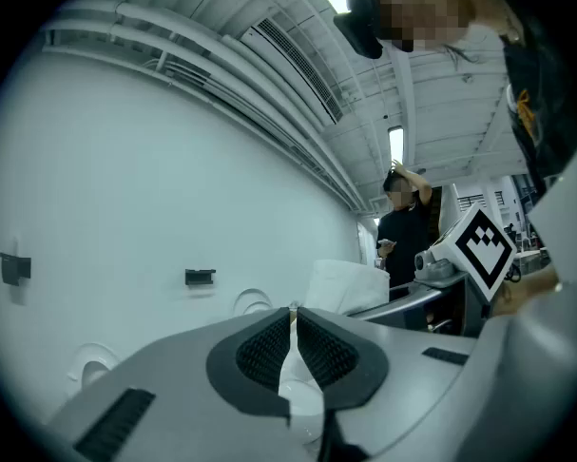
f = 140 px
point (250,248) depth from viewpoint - 118 cm
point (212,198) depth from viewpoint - 98 cm
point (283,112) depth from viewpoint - 123 cm
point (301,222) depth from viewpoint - 189 cm
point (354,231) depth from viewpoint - 406 cm
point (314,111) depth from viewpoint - 130 cm
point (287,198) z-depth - 173 cm
